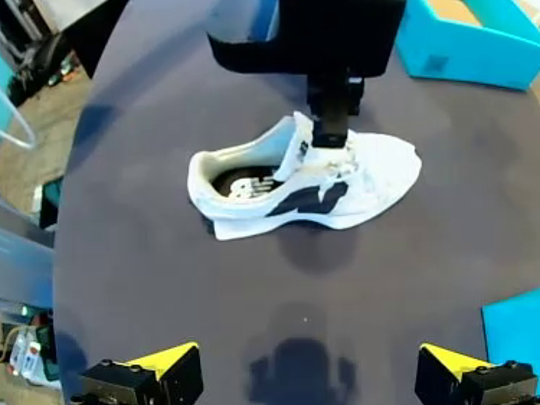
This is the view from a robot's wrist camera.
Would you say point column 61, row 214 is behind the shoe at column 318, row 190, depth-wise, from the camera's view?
yes
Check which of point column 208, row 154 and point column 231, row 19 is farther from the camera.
point column 208, row 154
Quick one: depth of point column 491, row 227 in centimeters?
36.3 centimetres
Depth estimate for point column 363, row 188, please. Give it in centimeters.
34.8 centimetres
